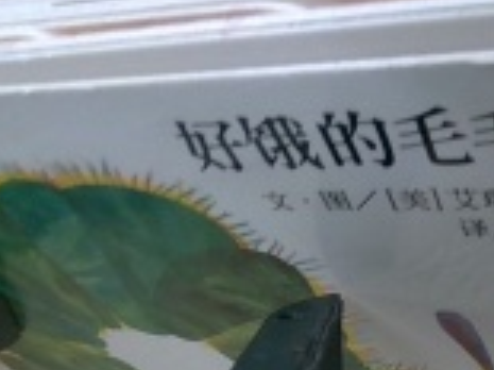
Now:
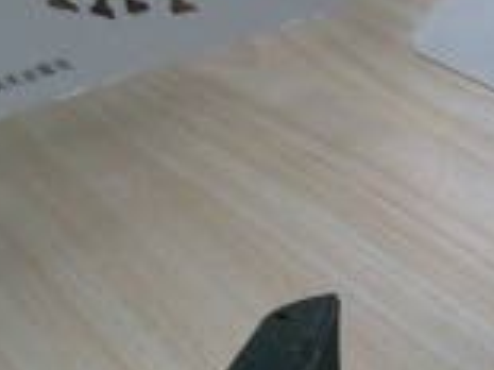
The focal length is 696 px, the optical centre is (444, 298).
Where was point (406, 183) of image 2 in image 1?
hidden
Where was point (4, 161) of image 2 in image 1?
hidden
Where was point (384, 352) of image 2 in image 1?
out of view
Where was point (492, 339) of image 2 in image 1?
out of view
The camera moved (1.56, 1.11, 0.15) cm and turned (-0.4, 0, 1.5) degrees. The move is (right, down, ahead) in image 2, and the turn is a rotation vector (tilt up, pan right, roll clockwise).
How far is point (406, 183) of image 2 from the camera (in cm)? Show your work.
Same point in image 1: hidden, so can't triangulate
Depth ≈ 21.1 cm
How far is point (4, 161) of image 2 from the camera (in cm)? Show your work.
Same point in image 1: hidden, so can't triangulate
Depth ≈ 27.2 cm
